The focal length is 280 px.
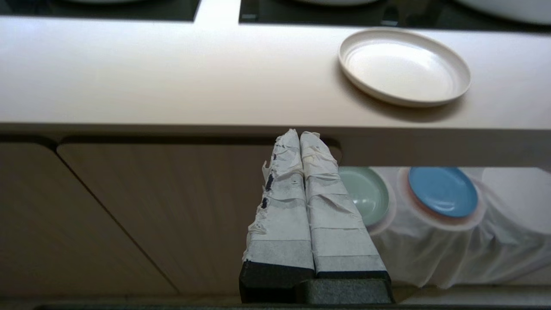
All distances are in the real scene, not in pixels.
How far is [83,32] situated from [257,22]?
0.306 metres

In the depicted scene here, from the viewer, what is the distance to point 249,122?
1.171 ft

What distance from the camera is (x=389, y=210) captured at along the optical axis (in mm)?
757

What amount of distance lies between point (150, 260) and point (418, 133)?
2.317 ft

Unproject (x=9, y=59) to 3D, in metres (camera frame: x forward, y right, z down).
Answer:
(0.426, -0.411, -0.153)

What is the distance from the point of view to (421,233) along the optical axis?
2.418 ft

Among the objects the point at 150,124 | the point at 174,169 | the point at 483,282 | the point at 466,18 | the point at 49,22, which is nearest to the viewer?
the point at 150,124

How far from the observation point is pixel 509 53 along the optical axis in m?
0.508

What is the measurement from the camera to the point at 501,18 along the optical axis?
1.899 feet

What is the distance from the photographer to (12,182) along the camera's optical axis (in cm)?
44.1

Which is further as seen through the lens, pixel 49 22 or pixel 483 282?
pixel 483 282

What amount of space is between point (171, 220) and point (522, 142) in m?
0.596

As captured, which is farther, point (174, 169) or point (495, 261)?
point (495, 261)

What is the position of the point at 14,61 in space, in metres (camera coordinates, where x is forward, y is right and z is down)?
(0.424, -0.401, -0.150)

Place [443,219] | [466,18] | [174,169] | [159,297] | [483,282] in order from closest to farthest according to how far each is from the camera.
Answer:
[174,169], [466,18], [443,219], [483,282], [159,297]

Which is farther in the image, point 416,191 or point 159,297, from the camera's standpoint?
point 159,297

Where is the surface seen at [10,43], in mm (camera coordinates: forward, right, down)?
(453, -436, -189)

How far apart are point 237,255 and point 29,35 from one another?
1.997ft

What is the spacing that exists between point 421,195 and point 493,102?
0.416 metres

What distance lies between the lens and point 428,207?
2.467ft

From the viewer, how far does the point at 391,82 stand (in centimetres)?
41.9

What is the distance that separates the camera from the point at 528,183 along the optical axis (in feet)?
2.748

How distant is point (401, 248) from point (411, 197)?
0.142 meters
